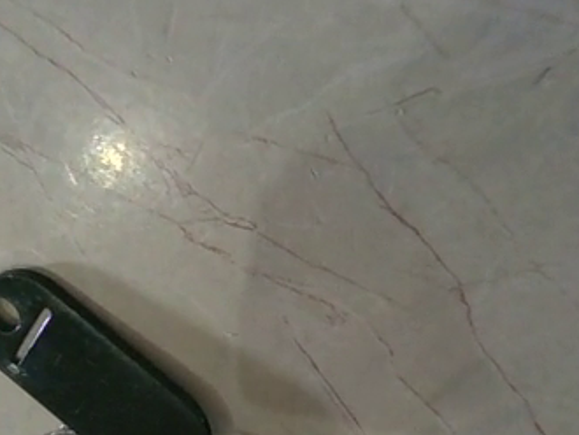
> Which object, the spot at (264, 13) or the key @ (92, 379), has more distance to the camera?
the key @ (92, 379)
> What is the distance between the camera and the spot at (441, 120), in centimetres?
8.5 centimetres
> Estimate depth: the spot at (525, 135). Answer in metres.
0.084 metres
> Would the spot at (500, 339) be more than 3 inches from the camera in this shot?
yep
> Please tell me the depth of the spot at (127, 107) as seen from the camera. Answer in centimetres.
9.3 centimetres
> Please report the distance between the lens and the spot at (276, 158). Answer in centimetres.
9.2 centimetres
